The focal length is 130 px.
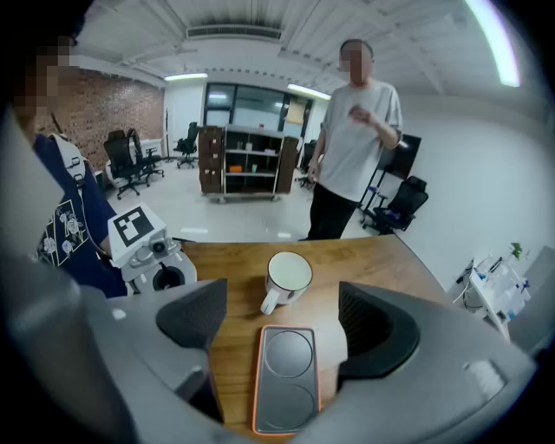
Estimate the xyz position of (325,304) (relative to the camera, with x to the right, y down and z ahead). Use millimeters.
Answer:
(102, 195, 255)

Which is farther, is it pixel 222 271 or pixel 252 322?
pixel 222 271

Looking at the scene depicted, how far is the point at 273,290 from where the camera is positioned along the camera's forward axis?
0.672 feet

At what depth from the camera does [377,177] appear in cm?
224.9

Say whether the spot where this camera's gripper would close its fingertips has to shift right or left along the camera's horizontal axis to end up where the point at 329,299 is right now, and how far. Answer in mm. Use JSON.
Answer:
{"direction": "right", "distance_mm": 123}

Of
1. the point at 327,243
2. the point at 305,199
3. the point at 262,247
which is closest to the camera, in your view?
the point at 262,247

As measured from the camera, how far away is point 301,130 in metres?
4.006

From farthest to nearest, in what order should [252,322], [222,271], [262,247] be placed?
[262,247], [222,271], [252,322]

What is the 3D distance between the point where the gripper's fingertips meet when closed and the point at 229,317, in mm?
184

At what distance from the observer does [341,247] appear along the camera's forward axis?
16.80 inches

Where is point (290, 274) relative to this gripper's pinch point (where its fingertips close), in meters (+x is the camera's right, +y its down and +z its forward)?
(0.025, 0.043, 0.106)

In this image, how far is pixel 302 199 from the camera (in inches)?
101.68

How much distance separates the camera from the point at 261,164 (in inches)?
83.84

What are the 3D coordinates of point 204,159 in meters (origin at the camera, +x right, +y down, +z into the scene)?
(-0.960, -0.739, 1.432)

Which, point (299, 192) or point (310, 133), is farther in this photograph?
point (310, 133)

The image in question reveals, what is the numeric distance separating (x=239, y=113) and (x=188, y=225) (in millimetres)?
4211

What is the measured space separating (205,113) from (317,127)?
152.75 inches

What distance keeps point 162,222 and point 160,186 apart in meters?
3.066

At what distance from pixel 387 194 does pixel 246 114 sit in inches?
184.10

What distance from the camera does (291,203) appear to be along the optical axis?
2362 millimetres

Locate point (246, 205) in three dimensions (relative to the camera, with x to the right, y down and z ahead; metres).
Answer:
(-0.530, -0.199, 2.016)

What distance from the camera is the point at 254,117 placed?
3.725 m

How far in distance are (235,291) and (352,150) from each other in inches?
30.57

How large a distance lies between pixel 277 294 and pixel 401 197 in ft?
8.763

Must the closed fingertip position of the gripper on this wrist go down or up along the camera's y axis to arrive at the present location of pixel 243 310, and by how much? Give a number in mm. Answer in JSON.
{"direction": "down", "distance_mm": 125}

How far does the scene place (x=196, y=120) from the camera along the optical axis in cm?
340.8

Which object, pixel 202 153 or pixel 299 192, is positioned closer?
pixel 202 153
